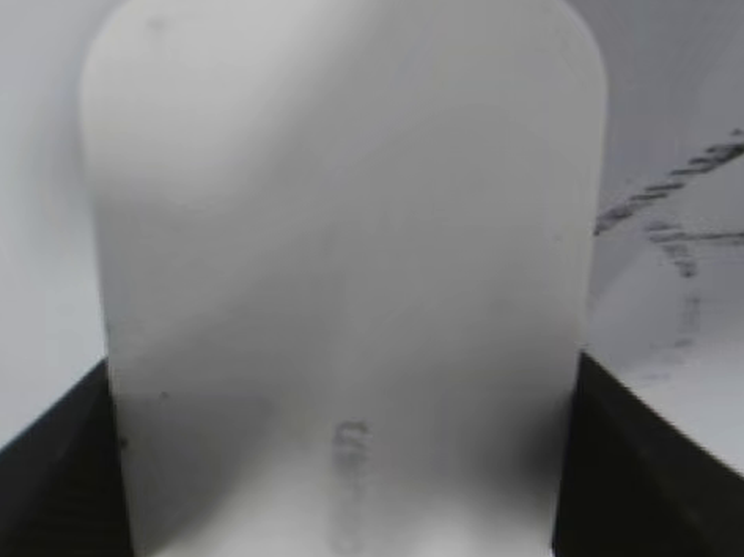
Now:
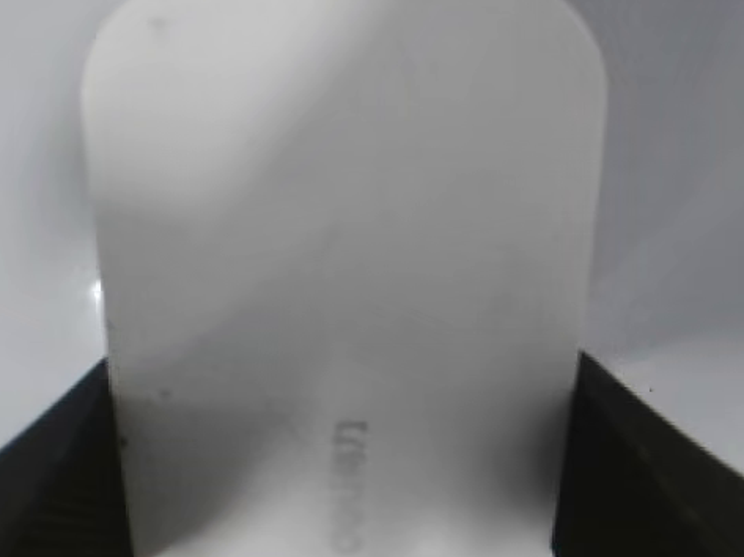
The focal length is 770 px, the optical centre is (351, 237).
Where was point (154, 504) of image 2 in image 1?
moved
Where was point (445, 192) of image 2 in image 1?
[198, 260]
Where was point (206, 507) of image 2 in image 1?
moved
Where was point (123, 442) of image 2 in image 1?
on the gripper
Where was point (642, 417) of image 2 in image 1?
on the gripper
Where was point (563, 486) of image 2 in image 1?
on the gripper
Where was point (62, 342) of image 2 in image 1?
out of view
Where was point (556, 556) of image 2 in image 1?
on the gripper
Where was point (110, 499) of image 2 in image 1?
on the gripper
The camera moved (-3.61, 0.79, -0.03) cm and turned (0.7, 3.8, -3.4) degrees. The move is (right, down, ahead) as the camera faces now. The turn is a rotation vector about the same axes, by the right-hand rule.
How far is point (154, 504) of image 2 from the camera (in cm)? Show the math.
Same point in image 1: it moved, so can't triangulate
Depth: about 10.6 cm
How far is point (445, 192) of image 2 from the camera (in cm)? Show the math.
Same point in image 1: (198, 260)
Lens distortion: small
Corrected for the turn = (198, 260) rotated by (-0.7, -3.8, 3.4) degrees = (143, 259)
Disparity in x = 143 - 445 = -302 px
Pixels from centre = 143 - 351 = -208 px
Depth = (focal length * move right - pixels from centre * move ahead) / disparity = (770 * (-3.61) - (-208) * (-0.03)) / (-302) = (-2779.7 - 6.24) / (-302) = -2785.94 / (-302) = 9.2 cm
